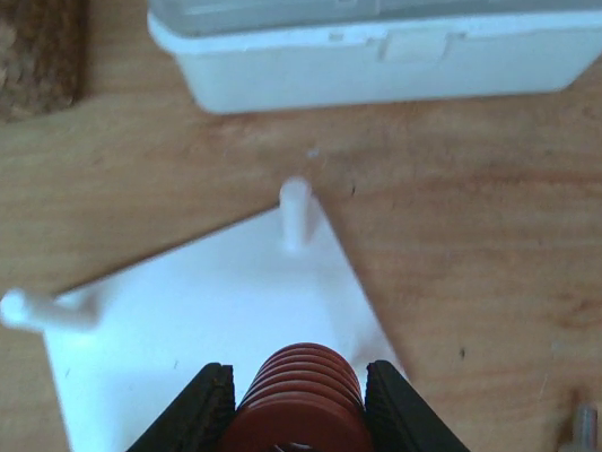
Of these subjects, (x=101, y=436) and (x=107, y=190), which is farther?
(x=107, y=190)

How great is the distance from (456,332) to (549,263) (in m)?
0.07

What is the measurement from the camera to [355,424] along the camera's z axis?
78mm

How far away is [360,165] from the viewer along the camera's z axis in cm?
27.2

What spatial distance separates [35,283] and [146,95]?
0.14m

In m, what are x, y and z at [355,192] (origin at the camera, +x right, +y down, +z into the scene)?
(0.033, -0.020, 0.266)

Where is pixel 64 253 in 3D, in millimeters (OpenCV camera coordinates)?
(-137, 16, 252)

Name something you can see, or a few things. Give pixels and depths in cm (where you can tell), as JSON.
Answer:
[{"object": "large spring", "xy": [298, 409], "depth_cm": 7.6}, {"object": "white peg board", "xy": [199, 358]}]

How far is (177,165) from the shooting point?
0.893ft

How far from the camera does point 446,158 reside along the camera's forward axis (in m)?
0.27

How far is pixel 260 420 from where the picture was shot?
7.6 centimetres

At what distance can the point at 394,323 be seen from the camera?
0.782 feet

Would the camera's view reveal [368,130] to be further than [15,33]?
Yes

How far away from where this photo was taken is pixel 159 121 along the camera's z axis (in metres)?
0.28

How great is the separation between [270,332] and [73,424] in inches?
4.07

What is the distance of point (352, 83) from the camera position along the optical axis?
10.21 inches

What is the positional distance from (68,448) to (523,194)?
288 millimetres
